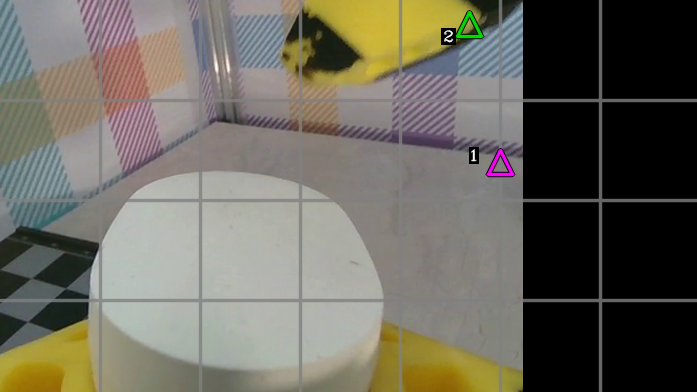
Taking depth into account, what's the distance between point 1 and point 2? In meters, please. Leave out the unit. 0.485
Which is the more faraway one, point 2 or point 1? point 1
